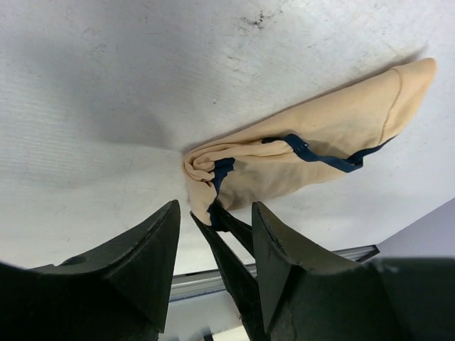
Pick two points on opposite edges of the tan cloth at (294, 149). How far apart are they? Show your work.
True span ≈ 17.7 cm
Edges: (189, 192), (421, 100)
Span in the image = √((421 − 189)² + (192 − 100)²) = 250 px
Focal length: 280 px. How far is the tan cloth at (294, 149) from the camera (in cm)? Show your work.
Distance = focal length × true span / span in the image = 280 × 17.7 / 250 = 19.8 cm
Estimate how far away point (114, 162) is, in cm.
16.1
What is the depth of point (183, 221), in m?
0.246
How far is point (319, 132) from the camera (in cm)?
19.4
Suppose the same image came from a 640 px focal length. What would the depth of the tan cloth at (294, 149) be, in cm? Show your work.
Distance = focal length × true span / span in the image = 640 × 17.7 / 250 = 45.3 cm
